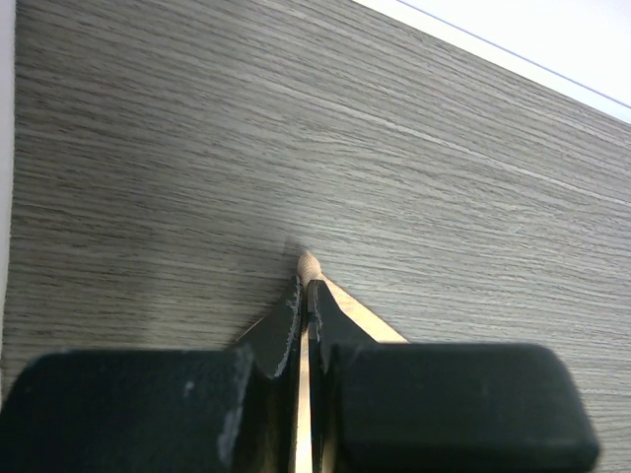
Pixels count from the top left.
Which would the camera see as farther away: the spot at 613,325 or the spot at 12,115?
The spot at 613,325
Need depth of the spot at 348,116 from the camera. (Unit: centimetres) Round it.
Roughly 15 cm
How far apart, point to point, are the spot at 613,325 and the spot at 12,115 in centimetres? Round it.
Roughly 29 cm
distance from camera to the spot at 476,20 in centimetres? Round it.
Roughly 17 cm
